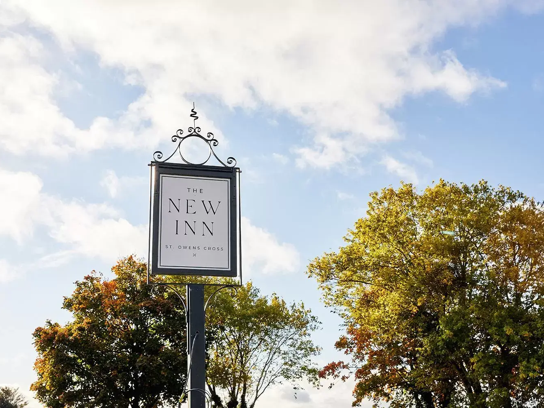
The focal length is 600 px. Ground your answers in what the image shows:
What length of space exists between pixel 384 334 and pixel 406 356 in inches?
59.6

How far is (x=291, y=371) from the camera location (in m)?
26.4

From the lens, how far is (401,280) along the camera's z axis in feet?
66.3

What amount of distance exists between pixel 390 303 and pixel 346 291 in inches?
105

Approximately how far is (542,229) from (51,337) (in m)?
18.4

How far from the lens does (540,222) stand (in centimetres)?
2027

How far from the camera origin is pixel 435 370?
19.5m

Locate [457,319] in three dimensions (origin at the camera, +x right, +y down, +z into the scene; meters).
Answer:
(5.71, 3.55, 18.63)

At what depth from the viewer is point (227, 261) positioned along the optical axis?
7.44 meters

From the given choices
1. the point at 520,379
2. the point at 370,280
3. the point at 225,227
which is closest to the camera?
the point at 225,227

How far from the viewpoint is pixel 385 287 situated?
846 inches

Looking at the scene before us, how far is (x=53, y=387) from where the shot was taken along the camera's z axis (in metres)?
22.6

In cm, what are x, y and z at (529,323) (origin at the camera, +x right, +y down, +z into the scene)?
(782, 362, 1835)

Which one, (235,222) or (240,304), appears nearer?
(235,222)

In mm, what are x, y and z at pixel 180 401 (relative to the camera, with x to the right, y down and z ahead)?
(-1083, 2339, 7129)

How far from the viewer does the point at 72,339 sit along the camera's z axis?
23165 millimetres

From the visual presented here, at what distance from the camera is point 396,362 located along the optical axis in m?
21.8

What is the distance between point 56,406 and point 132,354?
3313 millimetres

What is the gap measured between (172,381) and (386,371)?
26.7 feet

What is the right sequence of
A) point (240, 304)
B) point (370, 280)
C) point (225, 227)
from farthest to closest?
point (240, 304) > point (370, 280) > point (225, 227)

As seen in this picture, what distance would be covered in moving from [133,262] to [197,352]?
64.5ft

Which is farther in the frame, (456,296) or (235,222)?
(456,296)
